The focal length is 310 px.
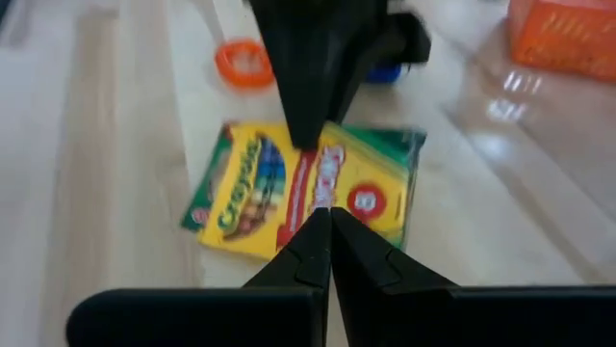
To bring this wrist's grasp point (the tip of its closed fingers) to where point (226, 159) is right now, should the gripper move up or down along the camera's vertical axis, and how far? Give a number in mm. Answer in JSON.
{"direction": "up", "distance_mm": 26}

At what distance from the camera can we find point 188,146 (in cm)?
20.4

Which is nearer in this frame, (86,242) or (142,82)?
(86,242)

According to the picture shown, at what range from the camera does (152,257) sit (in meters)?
0.160

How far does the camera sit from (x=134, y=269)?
15.6cm

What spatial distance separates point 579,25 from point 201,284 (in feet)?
0.967

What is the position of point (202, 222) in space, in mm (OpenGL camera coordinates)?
(-55, -26, -168)

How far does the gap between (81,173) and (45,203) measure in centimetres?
2.4

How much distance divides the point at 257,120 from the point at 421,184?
115 mm

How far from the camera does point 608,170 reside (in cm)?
19.7

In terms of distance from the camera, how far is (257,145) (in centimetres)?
17.8

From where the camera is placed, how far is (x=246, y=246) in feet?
0.515

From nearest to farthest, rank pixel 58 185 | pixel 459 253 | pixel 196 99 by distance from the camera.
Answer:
pixel 459 253
pixel 58 185
pixel 196 99

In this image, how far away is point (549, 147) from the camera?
20.7cm

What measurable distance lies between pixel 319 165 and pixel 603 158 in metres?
0.191

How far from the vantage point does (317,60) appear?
15.1cm

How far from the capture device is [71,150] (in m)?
0.200

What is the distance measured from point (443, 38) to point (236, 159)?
226 millimetres

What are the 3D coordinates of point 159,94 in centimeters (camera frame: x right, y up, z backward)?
(-11.0, 5.8, -23.3)

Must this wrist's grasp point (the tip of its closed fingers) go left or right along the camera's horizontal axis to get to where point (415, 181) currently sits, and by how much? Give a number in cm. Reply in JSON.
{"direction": "right", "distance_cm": 5.6}

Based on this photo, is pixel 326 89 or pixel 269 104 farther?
pixel 269 104

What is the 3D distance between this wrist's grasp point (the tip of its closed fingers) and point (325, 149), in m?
0.064

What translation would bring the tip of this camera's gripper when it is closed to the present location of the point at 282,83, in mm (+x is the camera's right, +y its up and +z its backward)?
(-23, 65, -53)

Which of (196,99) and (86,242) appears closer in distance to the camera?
(86,242)

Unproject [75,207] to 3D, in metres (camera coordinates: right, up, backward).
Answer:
(-0.130, -0.020, -0.176)

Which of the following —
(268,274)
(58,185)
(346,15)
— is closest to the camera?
(268,274)

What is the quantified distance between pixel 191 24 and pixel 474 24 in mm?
269
